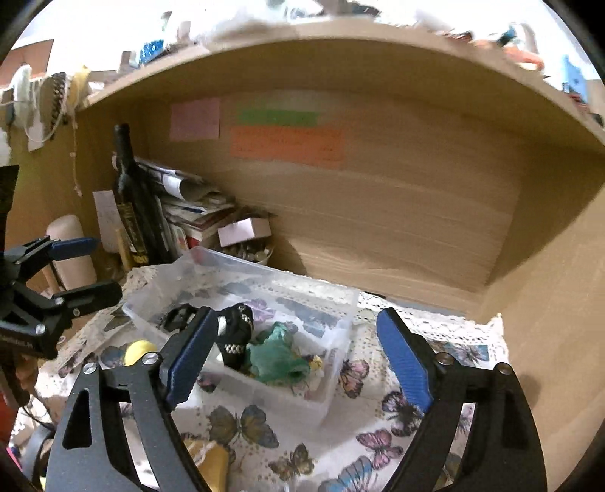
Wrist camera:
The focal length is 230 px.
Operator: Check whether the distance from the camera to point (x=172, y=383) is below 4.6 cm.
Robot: No
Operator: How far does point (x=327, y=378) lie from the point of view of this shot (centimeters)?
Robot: Looks like 23.1 cm.
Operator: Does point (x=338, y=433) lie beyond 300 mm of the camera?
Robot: No
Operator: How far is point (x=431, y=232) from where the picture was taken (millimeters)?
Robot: About 341 mm from the camera.
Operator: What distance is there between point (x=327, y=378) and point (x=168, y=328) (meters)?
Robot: Just about 0.218 m.
